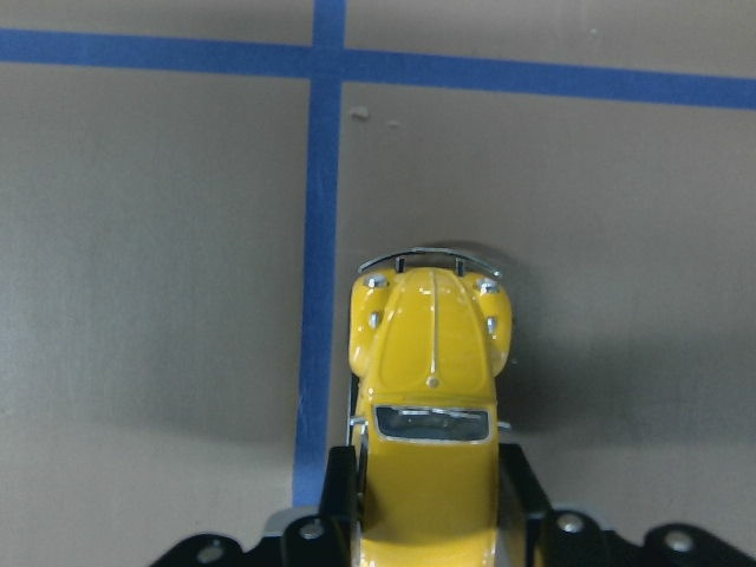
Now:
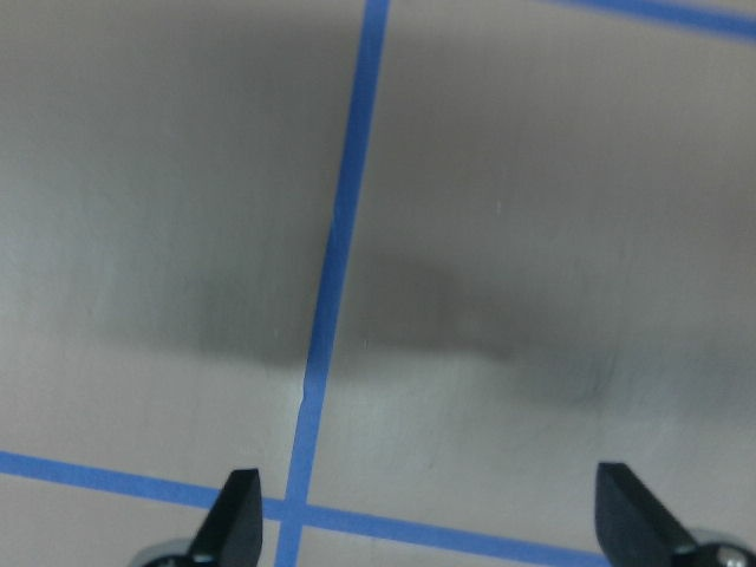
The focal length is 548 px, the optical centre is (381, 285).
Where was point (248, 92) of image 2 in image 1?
[168, 252]
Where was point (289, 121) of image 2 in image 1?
[227, 281]
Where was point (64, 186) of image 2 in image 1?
out of view
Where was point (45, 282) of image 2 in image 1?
out of view
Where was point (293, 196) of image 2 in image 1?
[244, 377]
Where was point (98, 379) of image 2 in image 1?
out of view
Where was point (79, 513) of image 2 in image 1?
out of view
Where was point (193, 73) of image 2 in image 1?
[92, 237]
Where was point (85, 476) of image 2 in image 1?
out of view
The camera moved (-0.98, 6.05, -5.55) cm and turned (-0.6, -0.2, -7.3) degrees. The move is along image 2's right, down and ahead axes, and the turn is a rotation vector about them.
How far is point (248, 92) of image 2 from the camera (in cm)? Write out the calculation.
Match in image 1: (168, 252)
Lens distortion: small
With the camera's turn undone = (168, 252) rotated by (0.6, 0.2, 7.3) degrees = (176, 220)
Parallax in y = 220 - 92 = 128 px
Pixels from centre = 220 - 285 = -65 px
Depth = (focal length · move down - pixels from centre · move ahead) / parallax = (548 · 6.05 - (-65) · (-5.55)) / 128 = (3315.4 - 360.75) / 128 = 2954.65 / 128 = 23.1 cm
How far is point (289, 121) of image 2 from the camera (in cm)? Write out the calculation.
Match in image 1: (227, 281)
Lens distortion: small
With the camera's turn undone = (227, 281) rotated by (0.6, 0.2, 7.3) degrees = (231, 256)
Parallax in y = 256 - 121 = 135 px
Pixels from centre = 256 - 285 = -29 px
Depth = (focal length · move down - pixels from centre · move ahead) / parallax = (548 · 6.05 - (-29) · (-5.55)) / 135 = (3315.4 - 160.95) / 135 = 3154.45 / 135 = 23.4 cm
